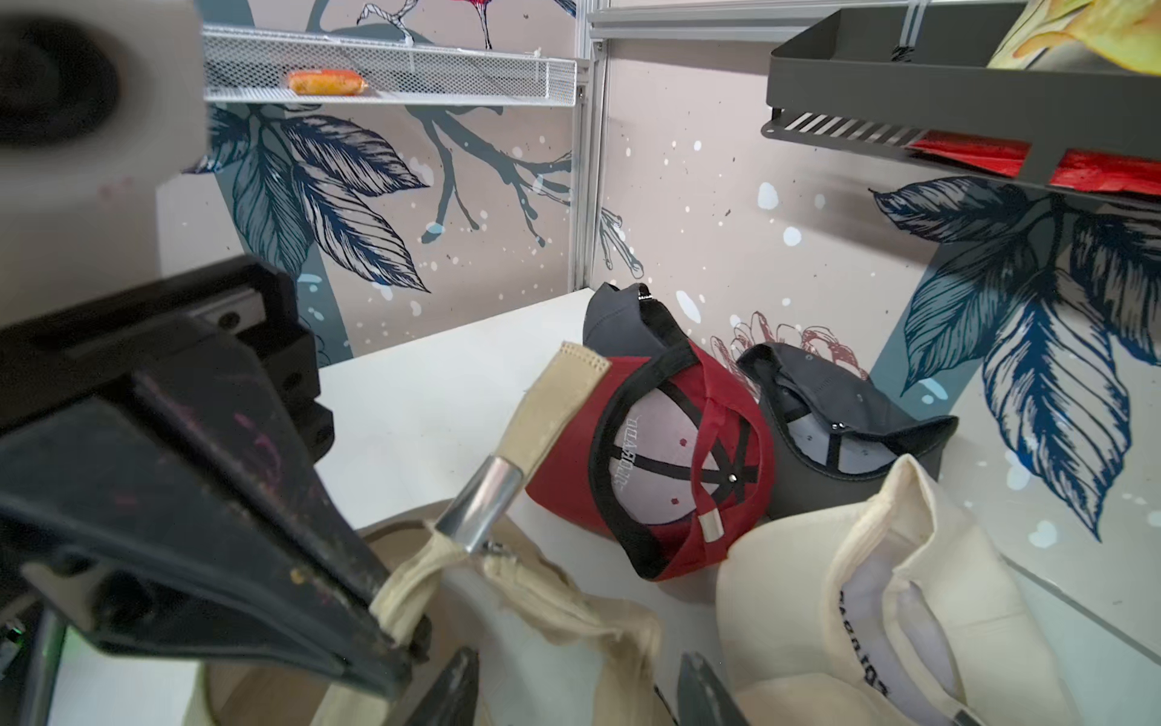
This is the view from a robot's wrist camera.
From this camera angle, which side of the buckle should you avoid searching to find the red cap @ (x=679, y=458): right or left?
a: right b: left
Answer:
b
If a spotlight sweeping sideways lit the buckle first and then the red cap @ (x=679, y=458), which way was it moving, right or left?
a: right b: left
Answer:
a
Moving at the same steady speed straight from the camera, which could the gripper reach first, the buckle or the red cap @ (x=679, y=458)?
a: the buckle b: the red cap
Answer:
a
